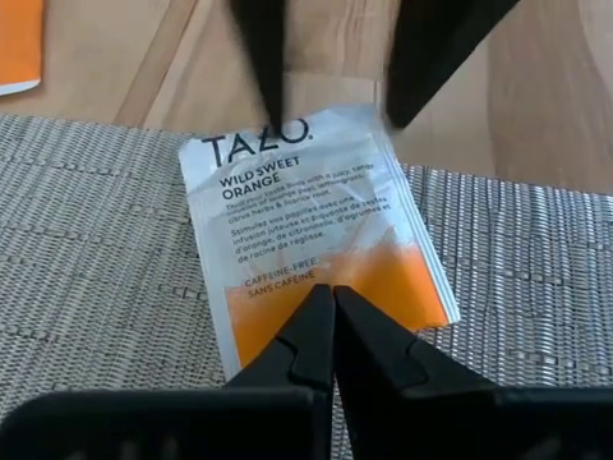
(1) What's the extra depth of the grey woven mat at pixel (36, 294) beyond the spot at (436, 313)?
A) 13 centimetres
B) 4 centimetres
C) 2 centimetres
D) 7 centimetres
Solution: B)
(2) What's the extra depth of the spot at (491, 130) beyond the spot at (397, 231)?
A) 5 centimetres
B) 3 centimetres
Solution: A)
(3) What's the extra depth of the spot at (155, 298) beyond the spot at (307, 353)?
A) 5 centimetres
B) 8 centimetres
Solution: B)
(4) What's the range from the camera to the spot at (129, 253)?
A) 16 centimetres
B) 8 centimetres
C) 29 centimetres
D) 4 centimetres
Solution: A)
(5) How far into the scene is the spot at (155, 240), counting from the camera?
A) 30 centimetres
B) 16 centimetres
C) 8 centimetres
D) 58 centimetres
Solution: B)
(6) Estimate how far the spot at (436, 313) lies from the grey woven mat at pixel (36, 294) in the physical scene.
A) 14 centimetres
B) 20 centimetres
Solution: A)
